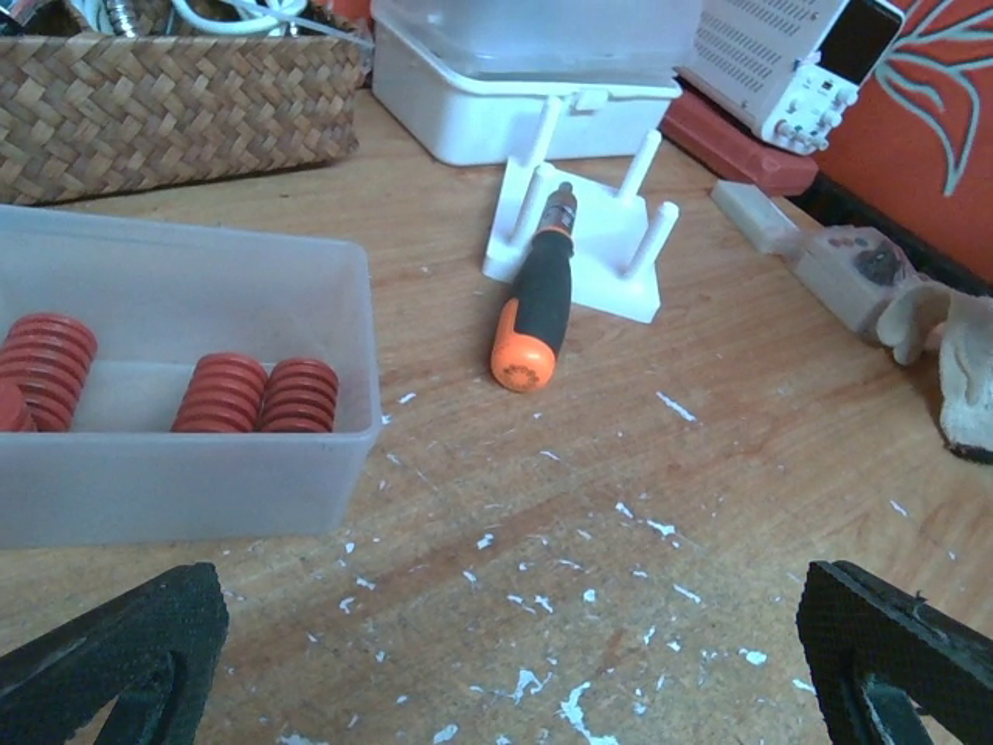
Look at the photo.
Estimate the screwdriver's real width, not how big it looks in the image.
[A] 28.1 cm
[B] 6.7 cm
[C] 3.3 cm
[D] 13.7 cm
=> C
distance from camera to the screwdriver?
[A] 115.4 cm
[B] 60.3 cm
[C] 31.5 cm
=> C
